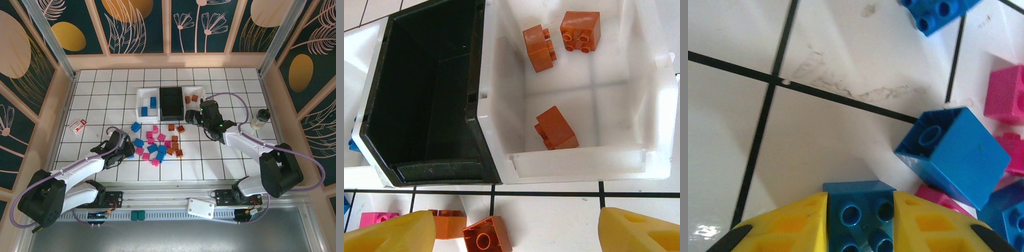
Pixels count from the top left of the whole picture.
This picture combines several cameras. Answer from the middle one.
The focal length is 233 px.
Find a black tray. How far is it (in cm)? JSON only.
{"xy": [422, 81], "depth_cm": 26.6}
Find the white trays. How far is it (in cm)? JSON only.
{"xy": [581, 160], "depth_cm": 16.5}
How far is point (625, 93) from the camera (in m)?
0.206
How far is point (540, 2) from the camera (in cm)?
22.3
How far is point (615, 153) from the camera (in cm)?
15.6
